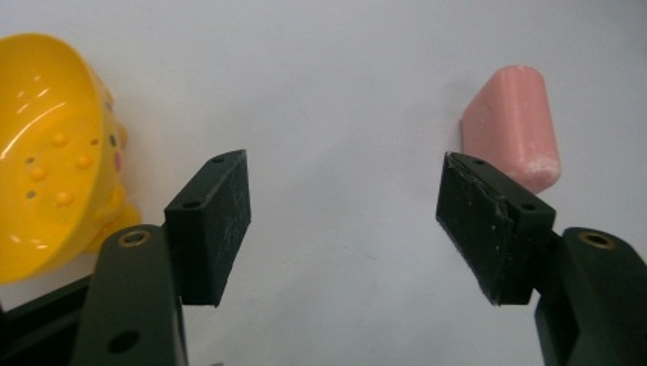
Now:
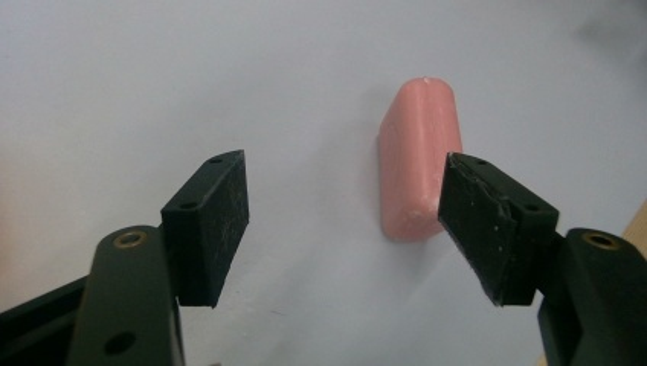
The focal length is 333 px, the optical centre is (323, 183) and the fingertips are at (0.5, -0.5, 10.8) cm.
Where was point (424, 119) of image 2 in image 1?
[519, 99]
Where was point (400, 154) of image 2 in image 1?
[494, 128]
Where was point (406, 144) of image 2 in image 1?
[501, 118]
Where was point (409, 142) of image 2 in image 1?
[504, 117]
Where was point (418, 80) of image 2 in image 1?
[513, 67]
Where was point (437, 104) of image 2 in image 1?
[530, 87]
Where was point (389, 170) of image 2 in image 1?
[477, 144]
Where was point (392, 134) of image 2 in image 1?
[484, 113]
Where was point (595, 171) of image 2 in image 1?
out of view
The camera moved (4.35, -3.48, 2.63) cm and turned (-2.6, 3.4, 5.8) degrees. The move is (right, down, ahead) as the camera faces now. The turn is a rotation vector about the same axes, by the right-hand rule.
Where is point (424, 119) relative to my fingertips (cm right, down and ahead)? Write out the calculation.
Same point in image 1: (519, 99)
Lens distortion: small
Corrected for the turn = (519, 99) rotated by (2.6, -3.4, -5.8) degrees = (486, 68)
Parallax in x = 486 - 424 = 62 px
Pixels from centre = 486 - 323 = 163 px
Depth = (focal length · move right - pixels from centre · move ahead) / parallax = (333 · 4.35 - 163 · 2.63) / 62 = (1448.55 - 428.69) / 62 = 1019.86 / 62 = 16.4 cm
Right of the camera = (x - centre x) · depth / focal length = (424 - 323) · 16.4 / 333 = 5.0 cm
Down from the camera = (y - centre y) · depth / focal length = (119 - 183) · 16.4 / 333 = -3.2 cm
Offset = (right, down, depth) - fingertips = (5.0, -3.2, 16.4) - (0.5, -0.5, 10.8) = (4.5, -2.7, 5.6) cm
Would closing now pinch that exact spot? no
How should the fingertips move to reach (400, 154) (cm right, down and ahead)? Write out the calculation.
Same point in image 1: (494, 128)
Lens distortion: small
Corrected for the turn = (494, 128) rotated by (2.6, -3.4, -5.8) degrees = (464, 98)
Parallax in x = 464 - 400 = 64 px
Pixels from centre = 464 - 323 = 141 px
Depth = (focal length · move right - pixels from centre · move ahead) / parallax = (333 · 4.35 - 141 · 2.63) / 64 = (1448.55 - 370.83) / 64 = 1077.72 / 64 = 16.8 cm
Right of the camera = (x - centre x) · depth / focal length = (400 - 323) · 16.8 / 333 = 3.9 cm
Down from the camera = (y - centre y) · depth / focal length = (154 - 183) · 16.8 / 333 = -1.5 cm
Offset = (right, down, depth) - fingertips = (3.9, -1.5, 16.8) - (0.5, -0.5, 10.8) = (3.4, -1.0, 6.0) cm
Would closing now pinch that exact spot? no
